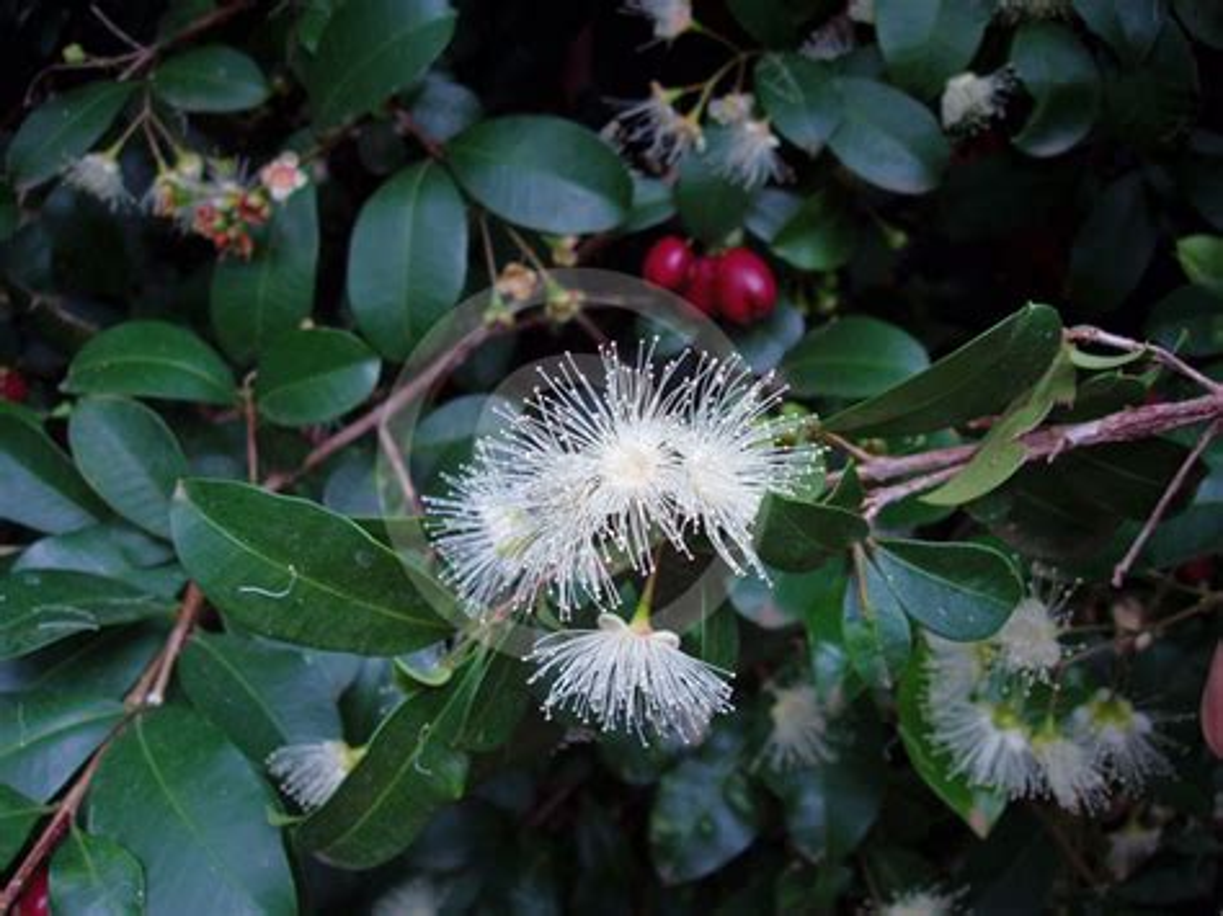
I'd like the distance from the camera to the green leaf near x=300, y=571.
around 377 millimeters
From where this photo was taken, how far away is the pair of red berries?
around 489 millimeters
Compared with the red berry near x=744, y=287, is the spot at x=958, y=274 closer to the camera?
no
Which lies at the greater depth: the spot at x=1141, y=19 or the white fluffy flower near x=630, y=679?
the spot at x=1141, y=19
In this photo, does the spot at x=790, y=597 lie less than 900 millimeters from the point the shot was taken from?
yes
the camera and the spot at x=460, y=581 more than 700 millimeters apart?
no
